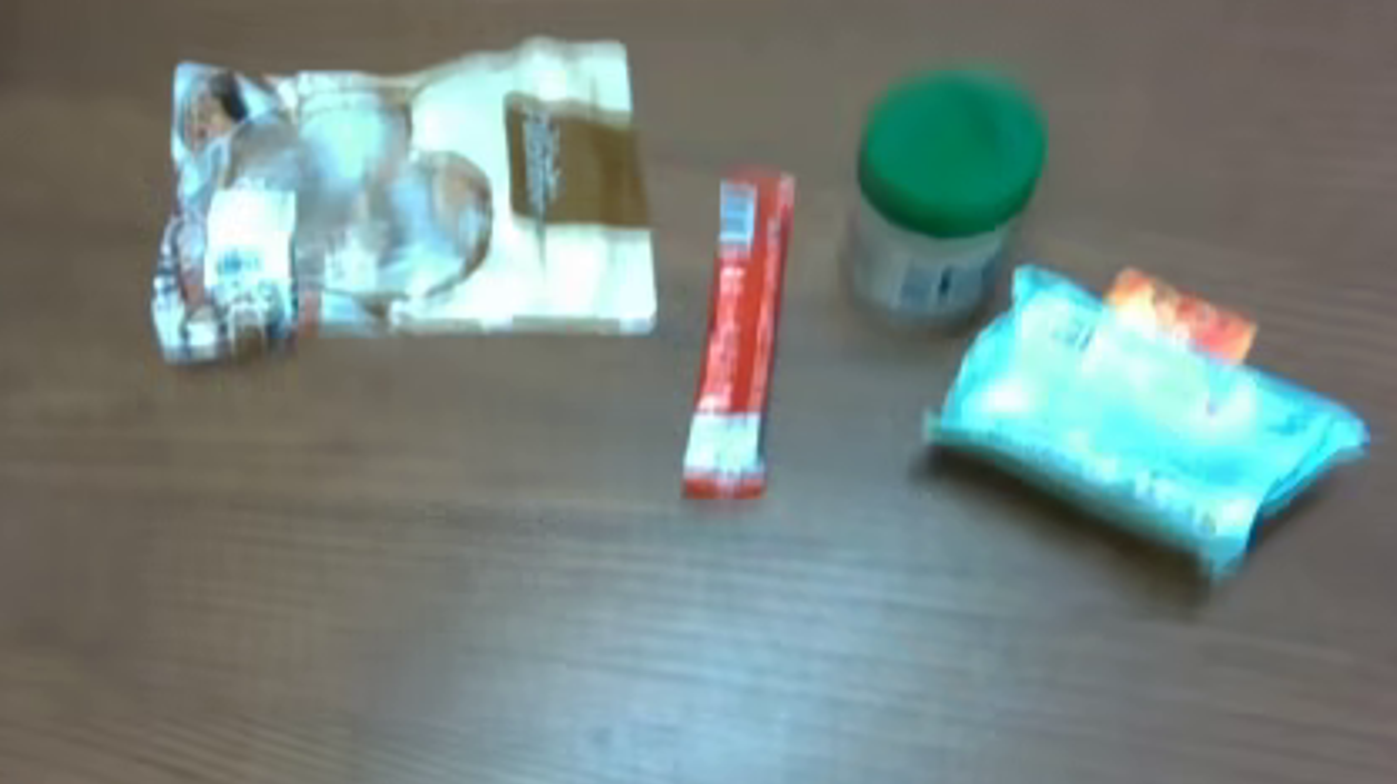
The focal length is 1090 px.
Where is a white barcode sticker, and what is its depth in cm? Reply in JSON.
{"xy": [742, 202], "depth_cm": 49.2}
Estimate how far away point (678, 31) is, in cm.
54.4
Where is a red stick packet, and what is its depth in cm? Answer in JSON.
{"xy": [725, 470], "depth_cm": 44.2}
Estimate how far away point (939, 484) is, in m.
0.432
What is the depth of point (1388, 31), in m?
0.482
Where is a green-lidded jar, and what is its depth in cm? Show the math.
Location: (956, 139)
Edge pixels: (911, 319), (973, 72)
Span in the image = √((973 - 911)² + (319 - 72)²) = 255 px
Actual span ≈ 9.8 cm
Depth = focal length · actual span / span in the image = 1090 · 9.8 / 255 = 41.9 cm
